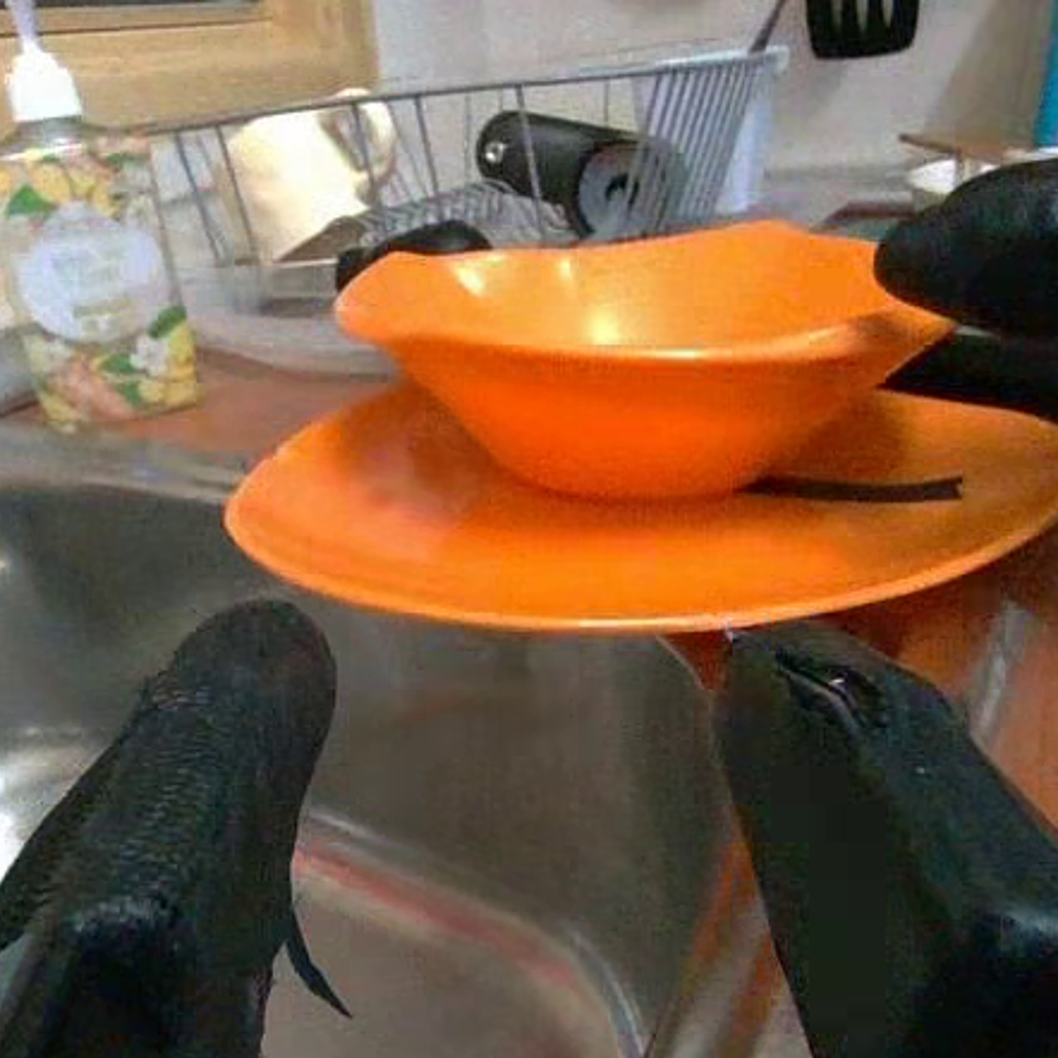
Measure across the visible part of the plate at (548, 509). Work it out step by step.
True size: about 20.0 cm
Edge pixels: (228, 505), (1056, 517)
Apparent size = sqrt((1056 - 228)^2 + (517 - 505)^2) = 828 px
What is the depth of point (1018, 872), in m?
0.062
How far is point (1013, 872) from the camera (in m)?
0.062
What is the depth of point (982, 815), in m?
0.066
